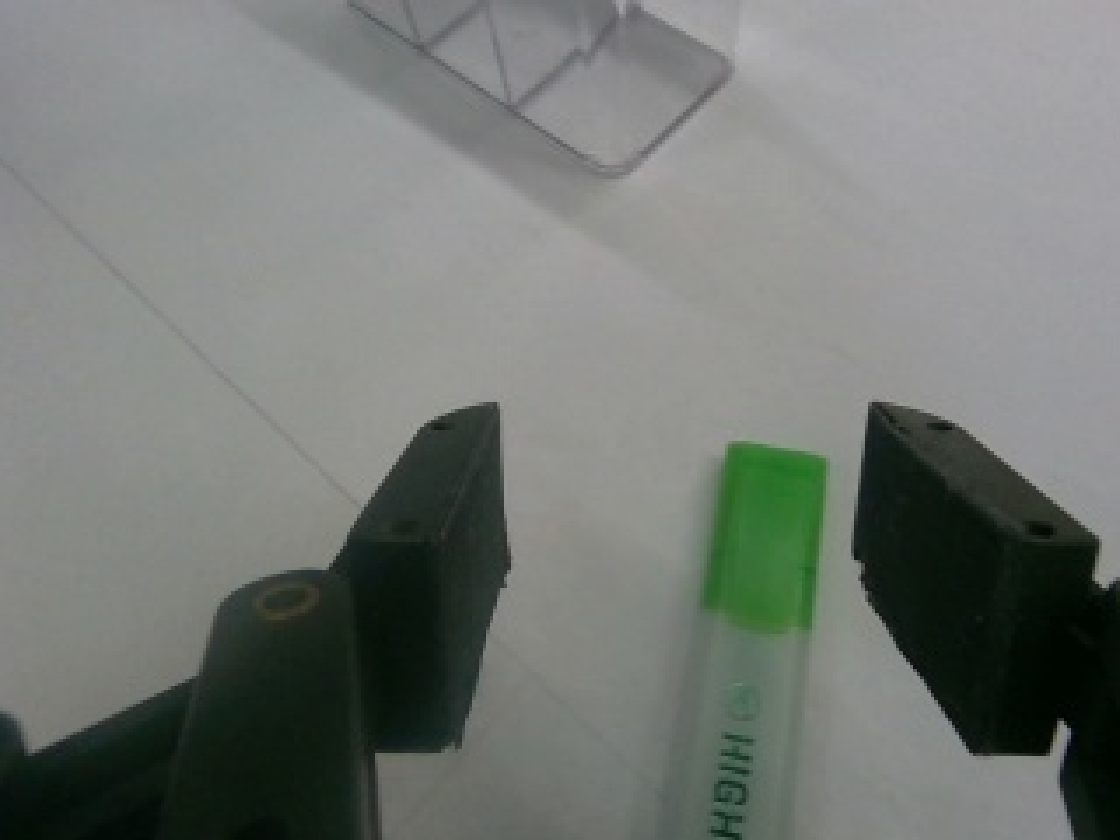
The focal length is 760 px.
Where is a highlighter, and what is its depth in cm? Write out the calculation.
Pixel: (761, 645)
Opposite edges: (696, 640), (807, 652)
Span in pixels = √((807 - 696)² + (652 - 640)²) = 112 px
True span ≈ 2.3 cm
Distance from the camera = focal length · true span / span in pixels = 760 · 2.3 / 112 = 15.6 cm
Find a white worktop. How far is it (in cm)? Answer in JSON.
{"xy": [138, 351], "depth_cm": 20.9}
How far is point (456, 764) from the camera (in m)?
0.164
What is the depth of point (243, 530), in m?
0.187
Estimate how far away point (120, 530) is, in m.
0.189
